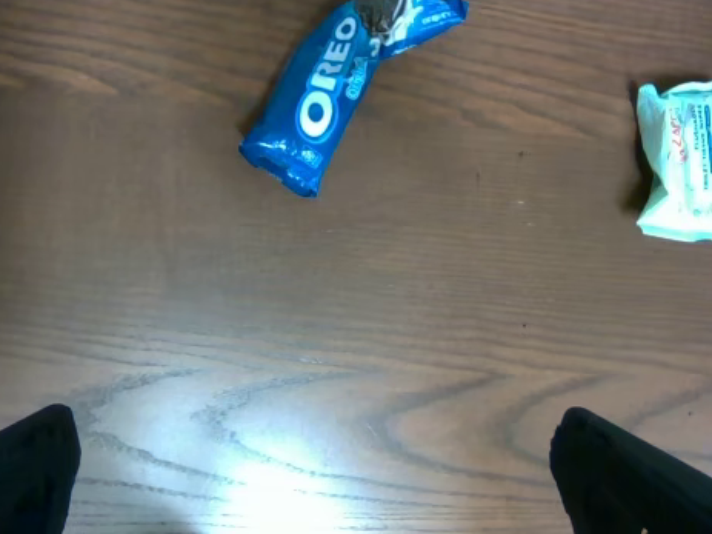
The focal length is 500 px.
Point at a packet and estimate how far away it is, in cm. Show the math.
Location: (686, 116)
Edges: (688, 83), (688, 240)
Size in the image = 240 - 83 = 157 px
Physical size: about 11.9 cm
Distance from the camera = focal length * physical size / size in the image = 500 * 11.9 / 157 = 37.9 cm
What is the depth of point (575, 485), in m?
0.088
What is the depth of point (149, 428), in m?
0.337
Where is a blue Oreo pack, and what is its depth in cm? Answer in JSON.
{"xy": [399, 16], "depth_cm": 31.7}
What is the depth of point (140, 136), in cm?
33.7
